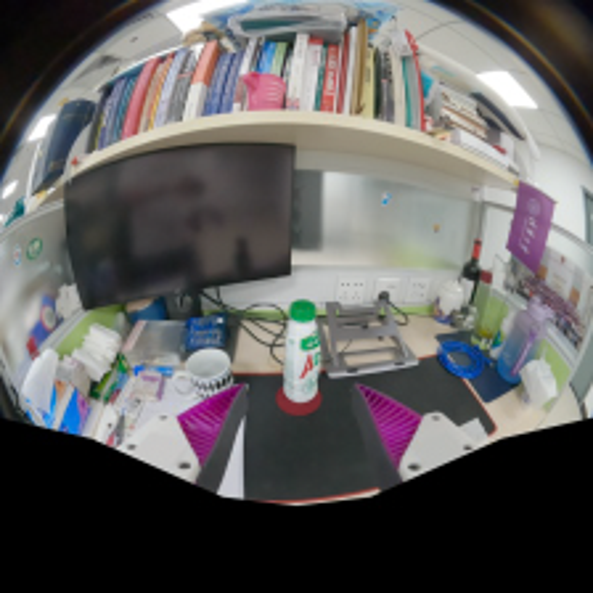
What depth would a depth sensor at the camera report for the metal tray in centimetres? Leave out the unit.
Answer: 58.5
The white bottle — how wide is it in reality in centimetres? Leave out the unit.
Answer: 5.1
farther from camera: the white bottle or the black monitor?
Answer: black monitor
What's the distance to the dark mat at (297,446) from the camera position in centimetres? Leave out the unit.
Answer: 32.3
